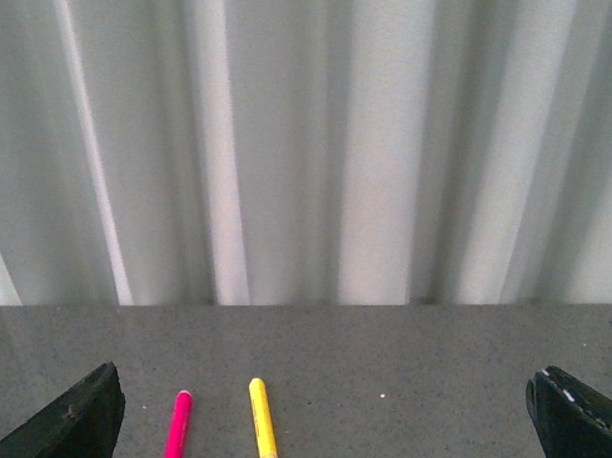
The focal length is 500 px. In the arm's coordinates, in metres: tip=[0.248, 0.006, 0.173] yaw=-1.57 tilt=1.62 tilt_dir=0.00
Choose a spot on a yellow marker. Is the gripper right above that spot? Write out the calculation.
Yellow marker: pixel (267, 444)
Where the gripper would land: below the image
Error right in the image ≈ -0.025 m
Error up in the image ≈ 0.241 m
Image right, in the arm's axes = (cos(yaw), sin(yaw)) = (cos(-1.57), sin(-1.57)) = (0.001, -1.000)
Image up, in the arm's axes = (-sin(yaw), cos(yaw)) = (1.000, 0.001)
Move = error right × image right + error up × image up = -0.025 × (0.001, -1.000) + 0.241 × (1.000, 0.001) = (0.241, 0.025) m
Goal = tip + move = (0.248, 0.006) + (0.241, 0.025) = (0.489, 0.031) m
Distance to move = √(0.241² + 0.025²) = 0.242 m
Lined up (within 0.02 m)? 0.242 ≥ 0.02, so no
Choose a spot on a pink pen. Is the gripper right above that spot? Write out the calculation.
Pink pen: pixel (178, 434)
Where the gripper would land: below the image
Error right in the image ≈ -0.106 m
Error up in the image ≈ 0.253 m
Image right, in the arm's axes = (cos(yaw), sin(yaw)) = (cos(-1.57), sin(-1.57)) = (0.001, -1.000)
Image up, in the arm's axes = (-sin(yaw), cos(yaw)) = (1.000, 0.001)
Move = error right × image right + error up × image up = -0.106 × (0.001, -1.000) + 0.253 × (1.000, 0.001) = (0.253, 0.106) m
Goal = tip + move = (0.248, 0.006) + (0.253, 0.106) = (0.501, 0.112) m
Distance to move = √(0.253² + 0.106²) = 0.274 m
Lined up (within 0.02 m)? 0.274 ≥ 0.02, so no
